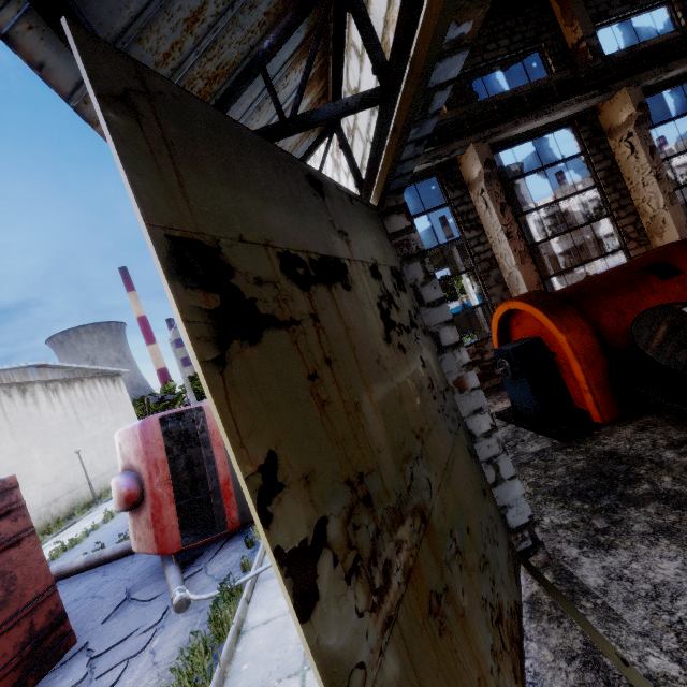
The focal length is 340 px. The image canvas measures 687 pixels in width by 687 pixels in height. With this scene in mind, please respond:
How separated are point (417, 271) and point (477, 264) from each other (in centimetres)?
740

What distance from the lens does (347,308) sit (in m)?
2.02

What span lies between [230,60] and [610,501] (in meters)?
5.33

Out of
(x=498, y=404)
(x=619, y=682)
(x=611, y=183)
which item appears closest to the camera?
(x=619, y=682)

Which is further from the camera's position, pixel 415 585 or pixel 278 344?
pixel 415 585

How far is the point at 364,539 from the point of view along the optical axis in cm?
139

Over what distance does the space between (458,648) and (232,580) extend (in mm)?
5639

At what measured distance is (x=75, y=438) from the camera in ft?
69.5

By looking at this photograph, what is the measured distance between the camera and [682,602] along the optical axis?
250 cm

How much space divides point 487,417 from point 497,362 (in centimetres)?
349

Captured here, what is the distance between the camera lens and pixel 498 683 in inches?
78.9

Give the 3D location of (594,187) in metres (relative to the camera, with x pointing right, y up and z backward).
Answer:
(7.52, 4.69, -10.31)

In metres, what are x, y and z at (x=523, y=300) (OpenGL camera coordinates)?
(3.17, 0.77, -6.06)

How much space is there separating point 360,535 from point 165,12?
240cm

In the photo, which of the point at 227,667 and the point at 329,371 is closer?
the point at 329,371

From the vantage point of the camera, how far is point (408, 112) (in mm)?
2158

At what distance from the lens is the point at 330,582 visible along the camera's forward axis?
1.15 meters

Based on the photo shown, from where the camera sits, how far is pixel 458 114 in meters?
9.15

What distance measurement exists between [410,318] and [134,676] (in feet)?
19.7

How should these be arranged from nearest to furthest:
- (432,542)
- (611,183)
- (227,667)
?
(432,542) → (227,667) → (611,183)

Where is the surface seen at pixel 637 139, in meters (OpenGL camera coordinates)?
(8.19, 5.71, -9.59)

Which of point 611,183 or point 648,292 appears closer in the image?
point 648,292

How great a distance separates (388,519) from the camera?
5.24 ft
